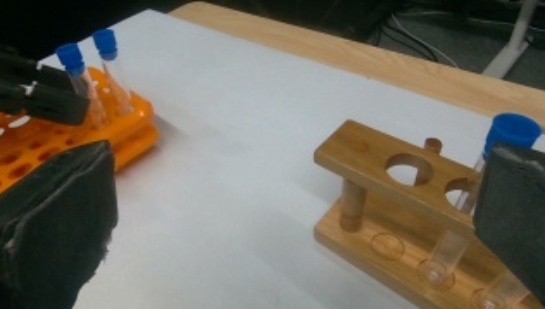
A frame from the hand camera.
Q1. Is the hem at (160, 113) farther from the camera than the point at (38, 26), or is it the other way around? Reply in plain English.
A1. I can't find the hem in this picture.

Q2. depth of the wooden rack at (399, 194)
Reply in plain English.
A2. The distance between the lens and the wooden rack at (399, 194) is 0.180 meters.

